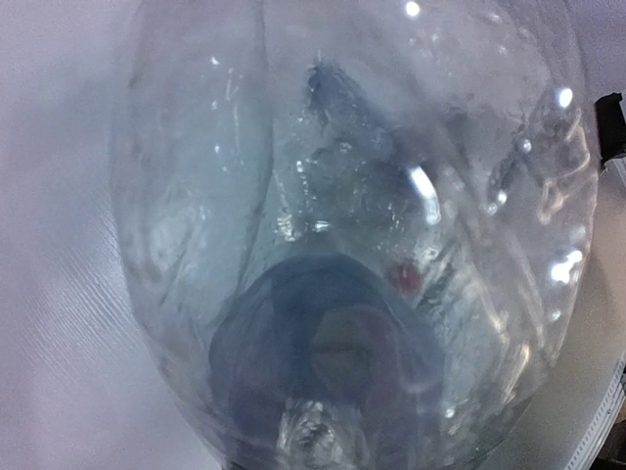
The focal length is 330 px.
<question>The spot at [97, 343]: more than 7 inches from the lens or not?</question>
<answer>Yes.</answer>
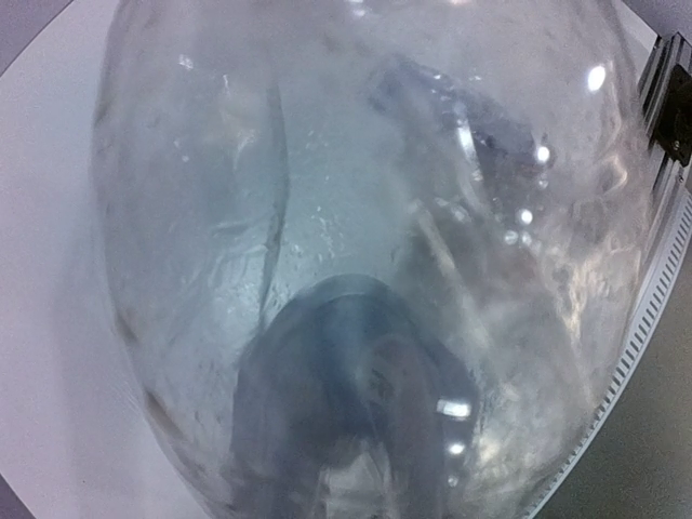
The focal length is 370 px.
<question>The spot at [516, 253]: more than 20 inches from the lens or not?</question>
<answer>No.</answer>
